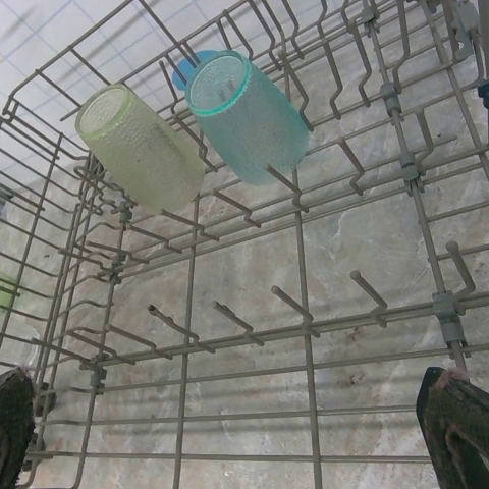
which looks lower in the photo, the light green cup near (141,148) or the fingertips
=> The fingertips
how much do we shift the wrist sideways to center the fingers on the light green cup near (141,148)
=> Left by 6.9 centimeters
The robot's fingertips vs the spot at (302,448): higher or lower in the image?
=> Higher
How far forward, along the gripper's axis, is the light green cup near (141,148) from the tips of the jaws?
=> 26.8 centimeters
